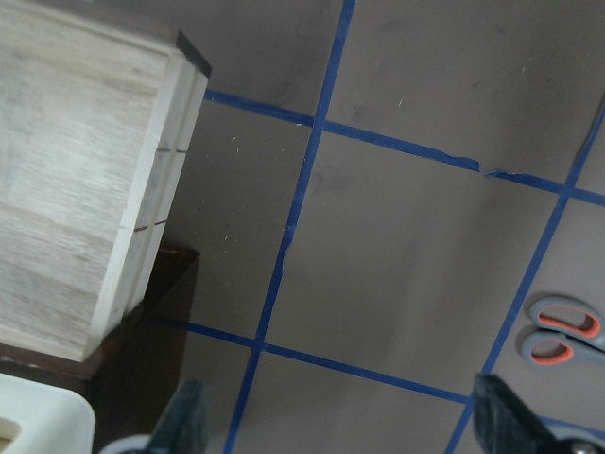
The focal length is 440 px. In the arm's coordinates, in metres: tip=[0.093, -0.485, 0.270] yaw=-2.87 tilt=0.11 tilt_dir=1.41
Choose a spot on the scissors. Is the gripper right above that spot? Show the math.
Scissors: pixel (579, 340)
Going straight down, the gripper lands at: (332, 230)
Offset right in the image ≈ 0.248 m
Offset up in the image ≈ -0.120 m
Image right, in the arm's axes = (cos(yaw), sin(yaw)) = (cos(-2.87), sin(-2.87)) = (-0.963, -0.268)
Image up, in the arm's axes = (-sin(yaw), cos(yaw)) = (0.268, -0.963)
Move = offset right × image right + offset up × image up = 0.248 × (-0.963, -0.268) + (-0.120) × (0.268, -0.963) = (-0.271, 0.049) m
New position = tip + move = (0.093, -0.485) + (-0.271, 0.049) = (-0.178, -0.436) m
Length of the move = √((-0.271)² + 0.049²) = 0.275 m
Lined up (within 0.02 m)? 0.275 ≥ 0.02, so no
